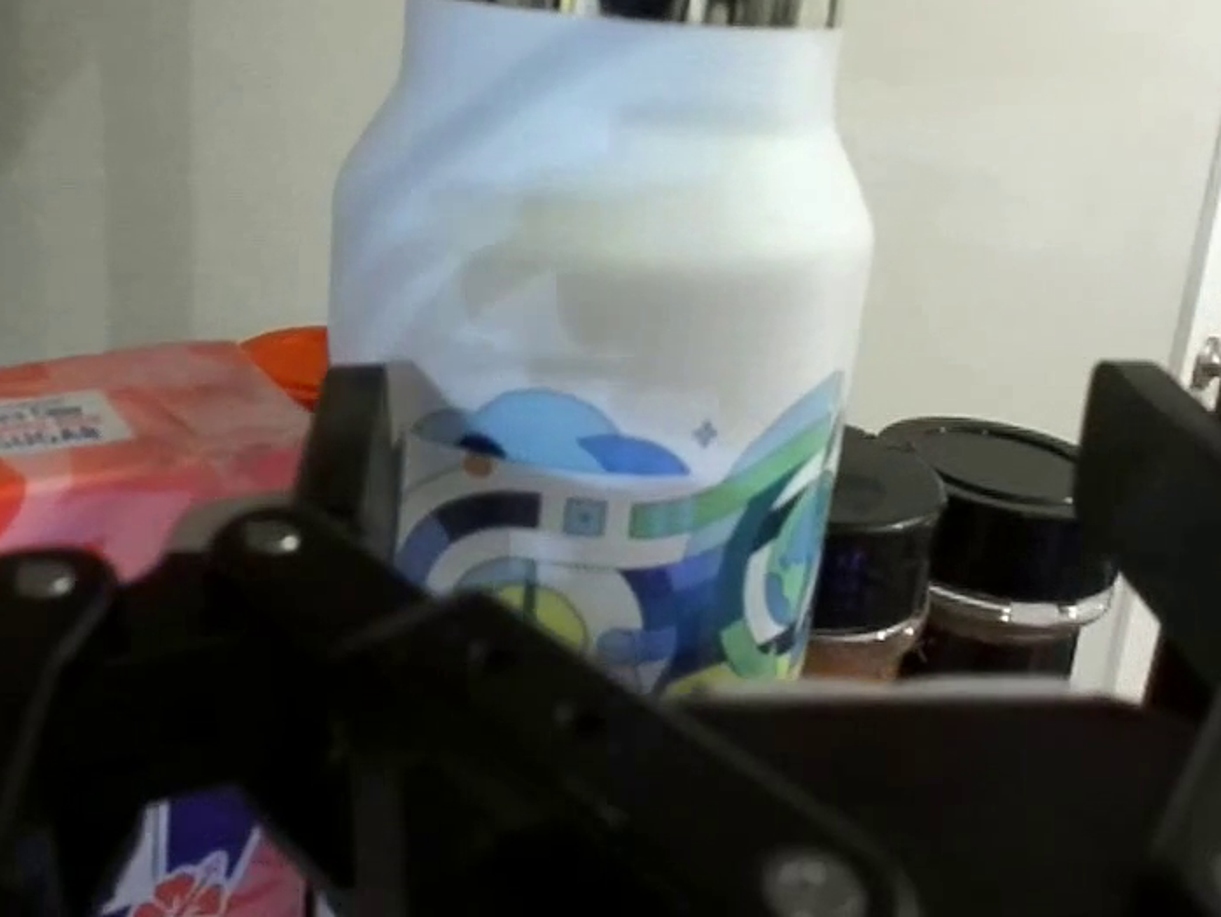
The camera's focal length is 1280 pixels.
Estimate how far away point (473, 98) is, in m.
0.155
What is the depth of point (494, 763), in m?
0.083
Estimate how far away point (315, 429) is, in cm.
13.8
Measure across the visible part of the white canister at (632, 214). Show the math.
Real span ≈ 7.0 cm
Endpoints: (345, 165), (869, 255)
Span in the image = √((869 − 345)² + (255 − 165)²) = 532 px
